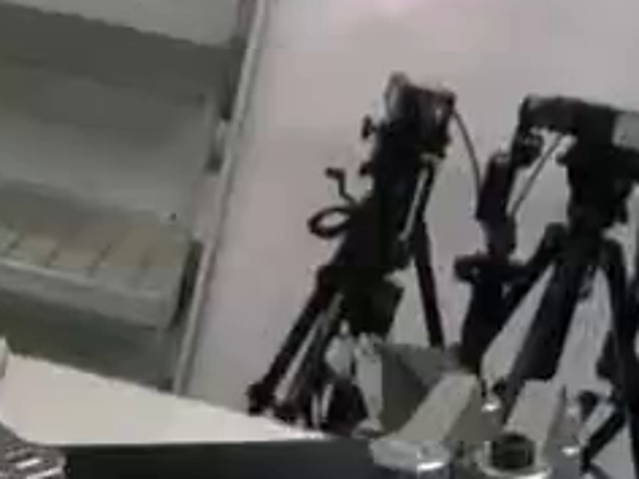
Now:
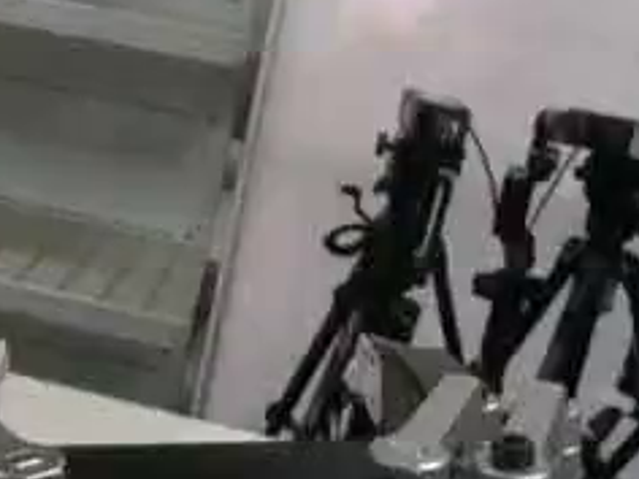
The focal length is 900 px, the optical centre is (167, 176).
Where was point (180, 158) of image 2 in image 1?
[165, 137]
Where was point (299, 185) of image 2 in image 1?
[283, 166]
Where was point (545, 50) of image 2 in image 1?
[533, 37]
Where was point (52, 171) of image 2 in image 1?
[40, 149]
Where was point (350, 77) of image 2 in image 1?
[339, 60]
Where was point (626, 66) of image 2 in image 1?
[613, 55]
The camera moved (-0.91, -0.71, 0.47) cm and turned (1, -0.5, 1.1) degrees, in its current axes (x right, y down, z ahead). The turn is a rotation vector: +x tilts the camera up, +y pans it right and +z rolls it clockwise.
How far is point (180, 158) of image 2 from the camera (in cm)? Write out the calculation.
In image 1: (165, 137)
Lens distortion: small
Corrected for the turn = (165, 137) rotated by (-1, 0.5, -1.1) degrees = (172, 153)
Disparity in x = 172 − 180 = -8 px, too small to triangulate
Depth ≈ 148.9 cm
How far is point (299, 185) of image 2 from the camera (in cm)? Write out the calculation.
In image 1: (283, 166)
Lens distortion: small
Corrected for the turn = (283, 166) rotated by (-1, 0.5, -1.1) degrees = (291, 179)
Disparity in x = 291 − 299 = -8 px, too small to triangulate
Depth ≈ 153.0 cm
